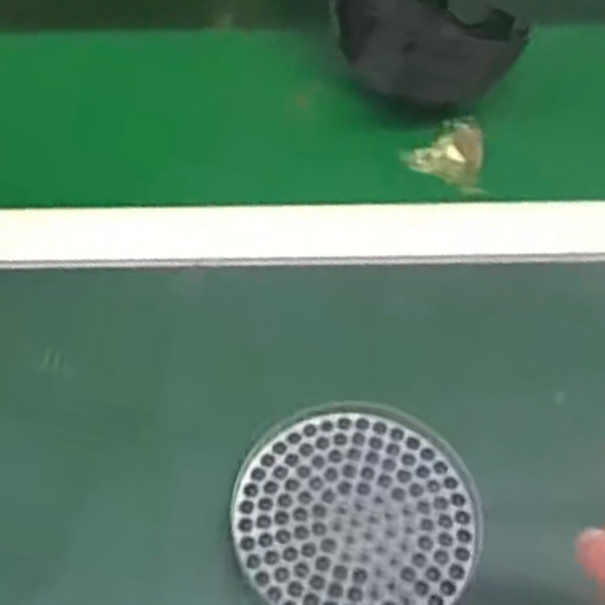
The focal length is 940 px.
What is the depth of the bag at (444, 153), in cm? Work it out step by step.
Opposite edges: (400, 157), (484, 157)
Actual size ≈ 5.2 cm
Apparent size = 484 − 400 = 84 px
Distance from the camera = focal length × actual size / apparent size = 940 × 5.2 / 84 = 58.2 cm
